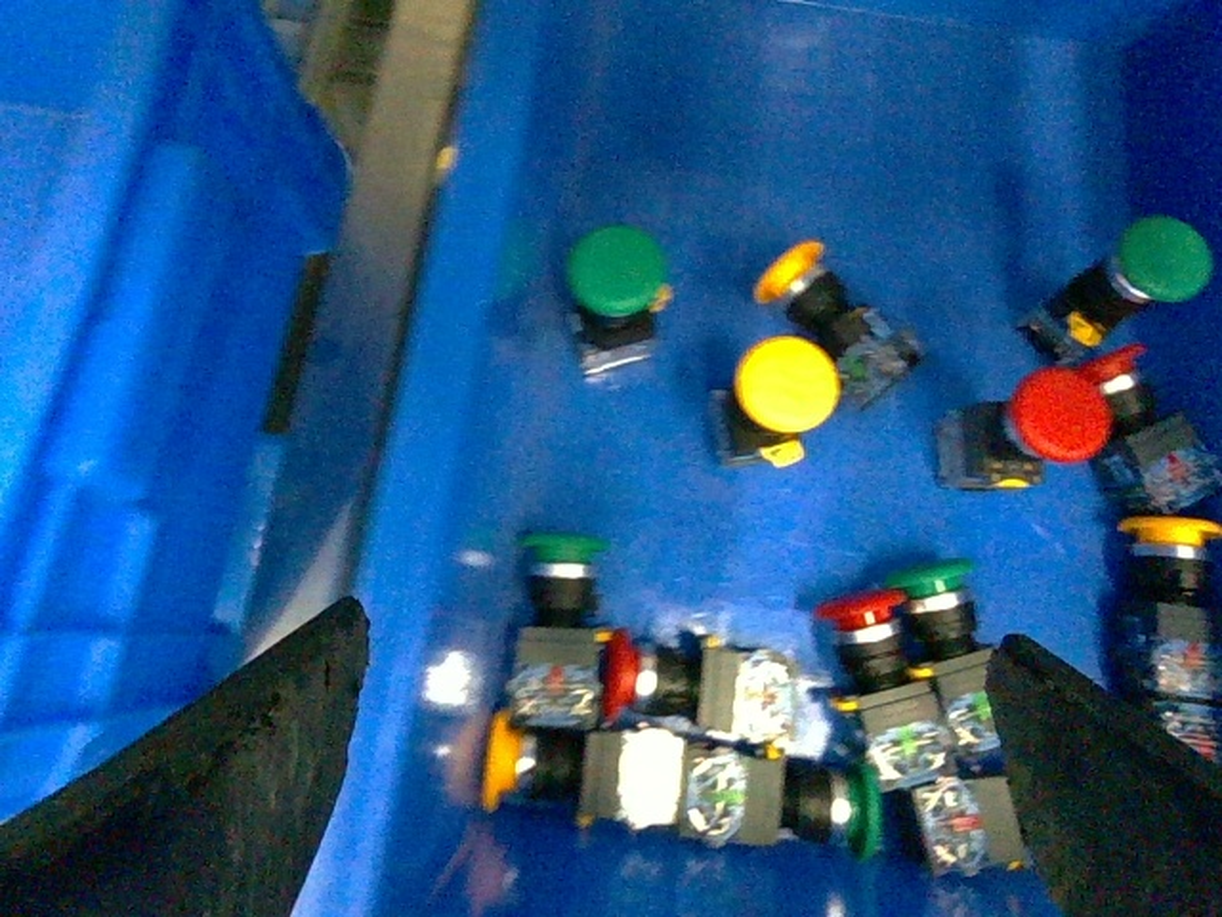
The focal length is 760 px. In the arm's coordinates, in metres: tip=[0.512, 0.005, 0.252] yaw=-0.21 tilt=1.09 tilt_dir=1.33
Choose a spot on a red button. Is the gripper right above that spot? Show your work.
Red button: pixel (621, 658)
Spot straight below the gripper: (584, 832)
Gap right in the image ≈ 0.011 m
Gap up in the image ≈ 0.059 m
Image right, in the arm's axes = (cos(yaw), sin(yaw)) = (cos(-0.21), sin(-0.21)) = (0.978, -0.208)
Image up, in the arm's axes = (-sin(yaw), cos(yaw)) = (0.208, 0.978)
Move = gap right * image right + gap up * image up = 0.011 * (0.978, -0.208) + 0.059 * (0.208, 0.978) = (0.023, 0.055) m
Goal = tip + move = (0.512, 0.005) + (0.023, 0.055) = (0.535, 0.060) m
Length of the move = sqrt(0.023^2 + 0.055^2) = 0.060 m
Lined up (within 0.02 m)? 0.060 >= 0.02, so no
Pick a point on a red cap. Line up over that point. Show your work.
Red cap: pixel (1058, 411)
Spot straight below the gripper: (584, 832)
Gap right in the image ≈ 0.168 m
Gap up in the image ≈ 0.136 m
Image right, in the arm's axes = (cos(yaw), sin(yaw)) = (cos(-0.21), sin(-0.21)) = (0.978, -0.208)
Image up, in the arm's axes = (-sin(yaw), cos(yaw)) = (0.208, 0.978)
Move = gap right * image right + gap up * image up = 0.168 * (0.978, -0.208) + 0.136 * (0.208, 0.978) = (0.193, 0.098) m
Goal = tip + move = (0.512, 0.005) + (0.193, 0.098) = (0.705, 0.103) m
Length of the move = sqrt(0.193^2 + 0.098^2) = 0.216 m
Lined up before the move (within 0.02 m)? 0.216 >= 0.02, so no
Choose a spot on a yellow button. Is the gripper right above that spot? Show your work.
Yellow button: pixel (787, 383)
Spot straight below the gripper: (584, 832)
Gap right in the image ≈ 0.065 m
Gap up in the image ≈ 0.142 m
Image right, in the arm's axes = (cos(yaw), sin(yaw)) = (cos(-0.21), sin(-0.21)) = (0.978, -0.208)
Image up, in the arm's axes = (-sin(yaw), cos(yaw)) = (0.208, 0.978)
Move = gap right * image right + gap up * image up = 0.065 * (0.978, -0.208) + 0.142 * (0.208, 0.978) = (0.093, 0.125) m
Goal = tip + move = (0.512, 0.005) + (0.093, 0.125) = (0.605, 0.130) m
Length of the move = sqrt(0.093^2 + 0.125^2) = 0.156 m
Lined up (within 0.02 m)? 0.156 >= 0.02, so no
